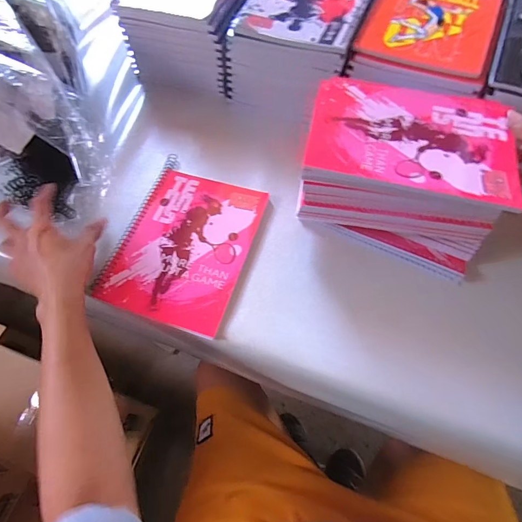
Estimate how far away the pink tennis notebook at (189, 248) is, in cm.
44.3
